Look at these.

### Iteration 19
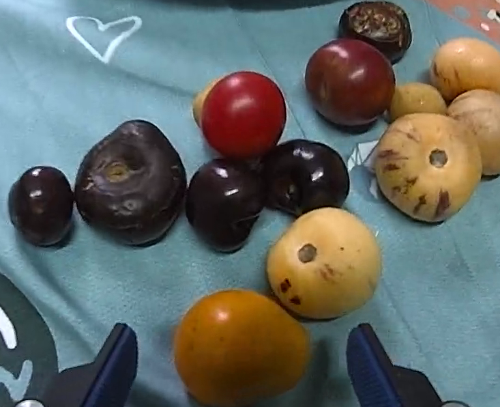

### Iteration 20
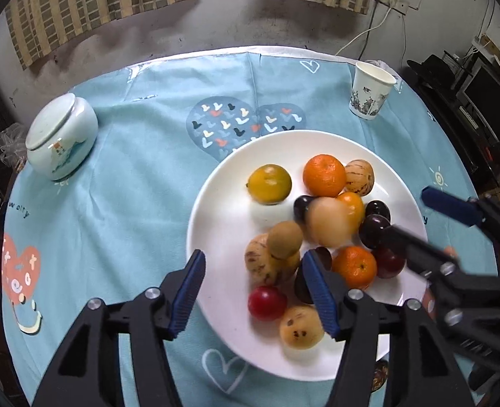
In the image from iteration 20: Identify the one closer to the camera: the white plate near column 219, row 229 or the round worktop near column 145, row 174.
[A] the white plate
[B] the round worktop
A

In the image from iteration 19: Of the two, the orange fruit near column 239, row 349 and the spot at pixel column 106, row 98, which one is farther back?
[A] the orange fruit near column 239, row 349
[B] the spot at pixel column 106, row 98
B

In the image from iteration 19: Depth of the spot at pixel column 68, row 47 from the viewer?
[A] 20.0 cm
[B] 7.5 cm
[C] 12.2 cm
A

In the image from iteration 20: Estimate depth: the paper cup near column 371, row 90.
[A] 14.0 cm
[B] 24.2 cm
B

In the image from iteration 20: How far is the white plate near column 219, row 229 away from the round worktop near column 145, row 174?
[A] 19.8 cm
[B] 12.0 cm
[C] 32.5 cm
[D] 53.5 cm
B

